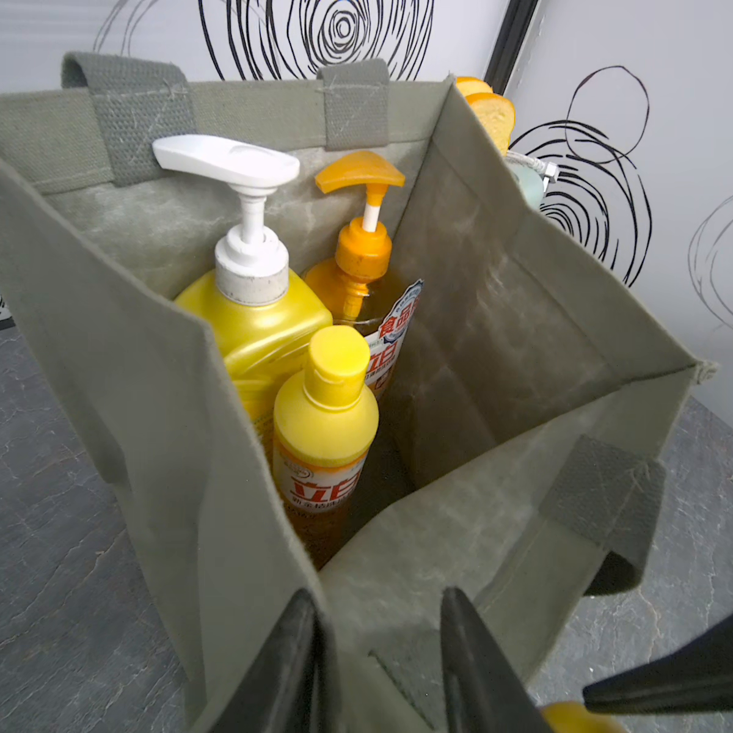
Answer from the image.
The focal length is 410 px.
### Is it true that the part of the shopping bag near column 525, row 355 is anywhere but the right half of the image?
no

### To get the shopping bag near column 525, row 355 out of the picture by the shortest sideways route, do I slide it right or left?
right

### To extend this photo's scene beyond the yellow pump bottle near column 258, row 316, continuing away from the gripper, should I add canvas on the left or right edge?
left

